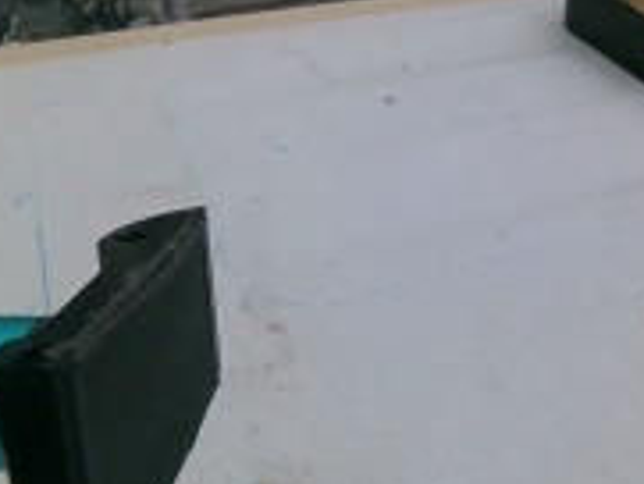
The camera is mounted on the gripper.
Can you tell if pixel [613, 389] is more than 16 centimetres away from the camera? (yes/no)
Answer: yes
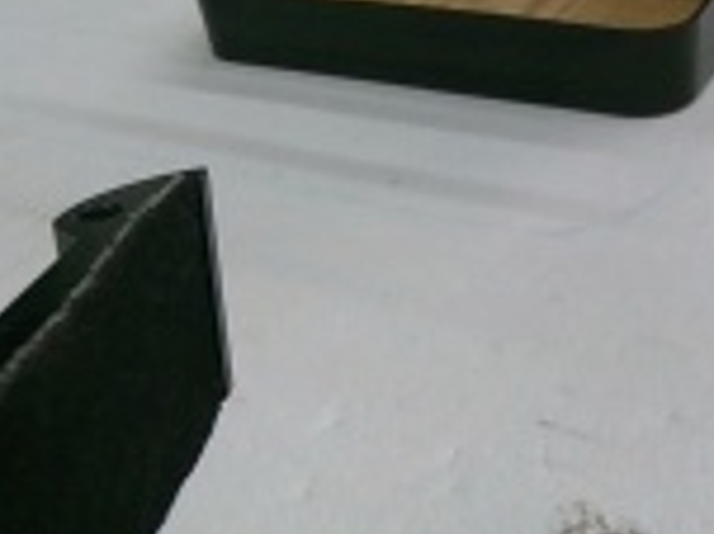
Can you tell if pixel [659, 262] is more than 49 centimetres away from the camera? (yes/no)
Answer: no
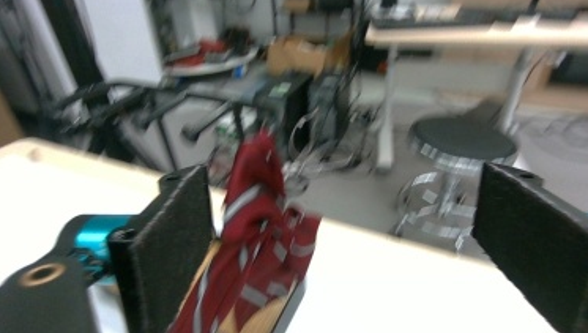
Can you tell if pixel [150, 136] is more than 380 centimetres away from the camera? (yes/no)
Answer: no
